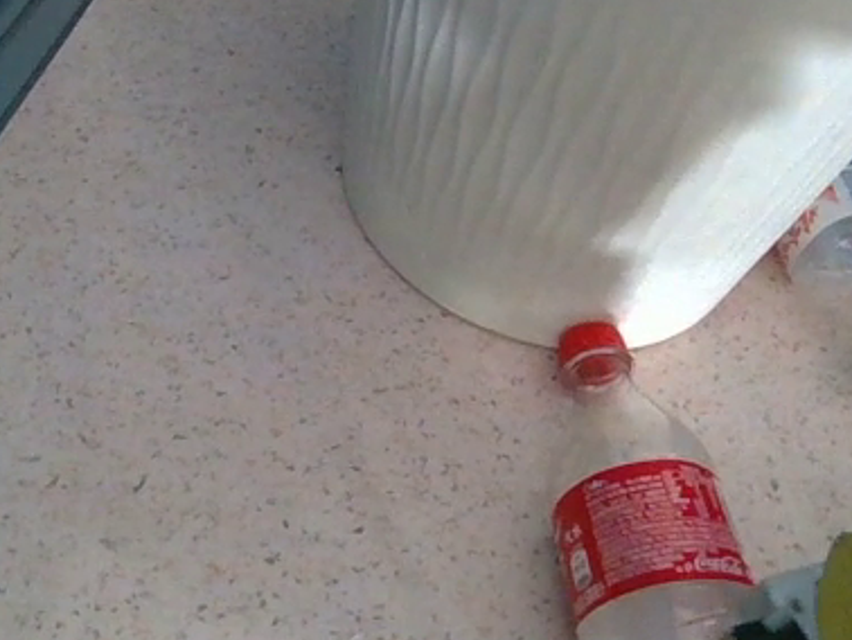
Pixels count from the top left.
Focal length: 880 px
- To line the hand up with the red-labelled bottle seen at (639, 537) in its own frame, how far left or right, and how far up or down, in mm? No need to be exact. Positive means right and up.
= (+88, -148)
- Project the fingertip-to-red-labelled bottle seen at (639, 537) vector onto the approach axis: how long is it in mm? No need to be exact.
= 155
